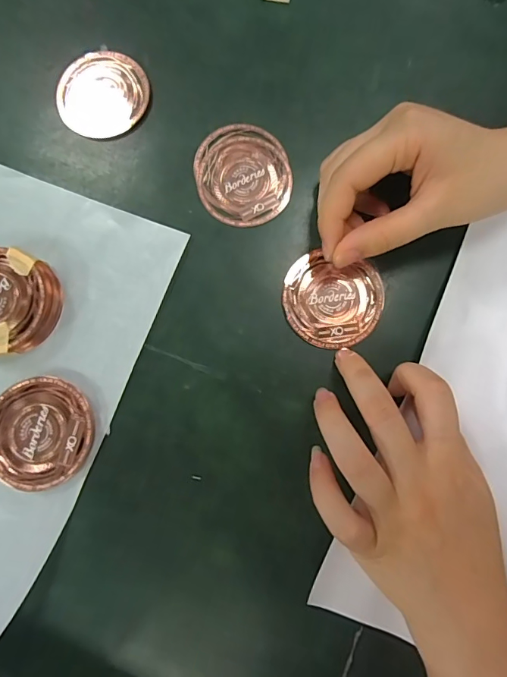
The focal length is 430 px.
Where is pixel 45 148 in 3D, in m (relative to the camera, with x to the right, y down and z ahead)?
(-0.138, -0.126, 0.277)

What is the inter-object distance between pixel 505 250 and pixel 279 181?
15.4 centimetres

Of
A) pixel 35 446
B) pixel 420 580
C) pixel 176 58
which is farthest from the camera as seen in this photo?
pixel 176 58

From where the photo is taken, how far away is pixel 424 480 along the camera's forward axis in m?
0.211

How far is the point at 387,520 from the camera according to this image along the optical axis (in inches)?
8.41

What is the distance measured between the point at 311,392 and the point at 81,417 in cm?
13.3

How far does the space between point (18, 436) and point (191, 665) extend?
0.155 metres

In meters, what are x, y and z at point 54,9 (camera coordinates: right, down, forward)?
(-0.140, -0.230, 0.282)

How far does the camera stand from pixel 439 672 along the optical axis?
228mm

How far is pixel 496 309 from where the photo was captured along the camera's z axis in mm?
266

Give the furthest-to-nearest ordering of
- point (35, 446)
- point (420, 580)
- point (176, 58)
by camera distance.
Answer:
1. point (176, 58)
2. point (35, 446)
3. point (420, 580)

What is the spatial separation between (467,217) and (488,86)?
0.432ft

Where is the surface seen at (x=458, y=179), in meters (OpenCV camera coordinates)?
(0.104, -0.081, 0.206)

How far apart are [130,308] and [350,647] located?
226 millimetres

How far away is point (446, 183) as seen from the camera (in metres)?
0.207

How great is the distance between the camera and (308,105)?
0.905ft

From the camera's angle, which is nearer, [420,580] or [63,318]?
[420,580]

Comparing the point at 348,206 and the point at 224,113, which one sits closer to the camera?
the point at 348,206

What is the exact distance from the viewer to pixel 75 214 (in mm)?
272

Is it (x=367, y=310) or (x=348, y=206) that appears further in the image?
(x=367, y=310)

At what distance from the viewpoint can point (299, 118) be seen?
0.905ft

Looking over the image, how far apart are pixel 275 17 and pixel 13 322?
0.267 metres

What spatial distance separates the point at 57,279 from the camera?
0.268m
